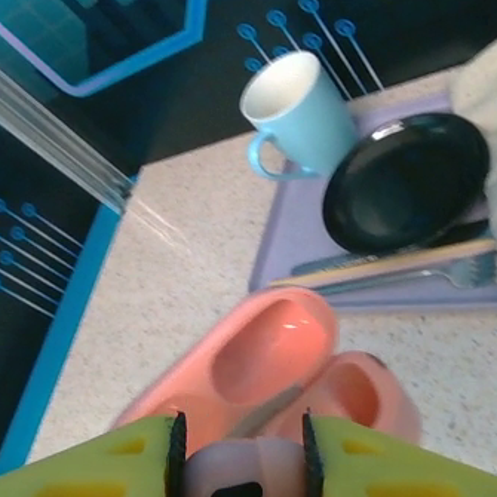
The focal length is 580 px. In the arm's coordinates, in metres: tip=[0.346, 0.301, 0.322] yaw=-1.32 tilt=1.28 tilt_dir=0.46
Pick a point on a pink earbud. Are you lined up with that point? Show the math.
Pink earbud: at (236, 494)
Spot straight below the gripper: (243, 448)
Offset right in the image ≈ 0.003 m
Offset up in the image ≈ -0.009 m
Image right, in the arm's axes = (cos(yaw), sin(yaw)) = (cos(-1.32), sin(-1.32)) = (0.248, -0.969)
Image up, in the arm's axes = (-sin(yaw), cos(yaw)) = (0.969, 0.248)
Move = offset right * image right + offset up * image up = 0.003 * (0.248, -0.969) + (-0.009) * (0.969, 0.248) = (-0.008, -0.005) m
New position = tip + move = (0.346, 0.301) + (-0.008, -0.005) = (0.338, 0.296) m
Distance to move = sqrt((-0.008)^2 + (-0.005)^2) = 0.009 m
Lined up (within 0.02 m)? 0.009 < 0.02, so yes
